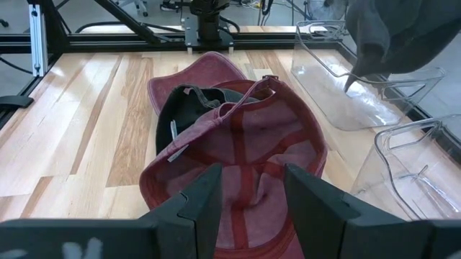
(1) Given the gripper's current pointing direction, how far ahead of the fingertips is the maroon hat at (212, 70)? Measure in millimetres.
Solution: 325
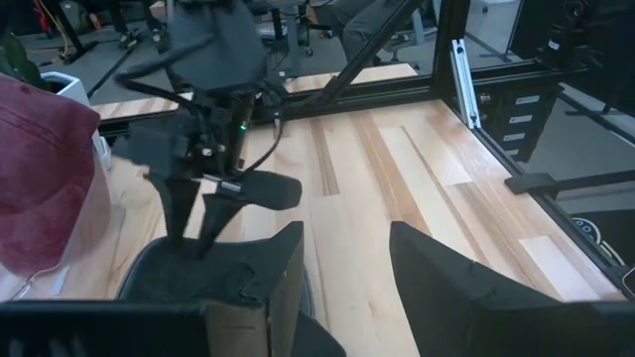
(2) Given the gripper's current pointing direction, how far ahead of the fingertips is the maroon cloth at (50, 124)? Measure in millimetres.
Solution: 234
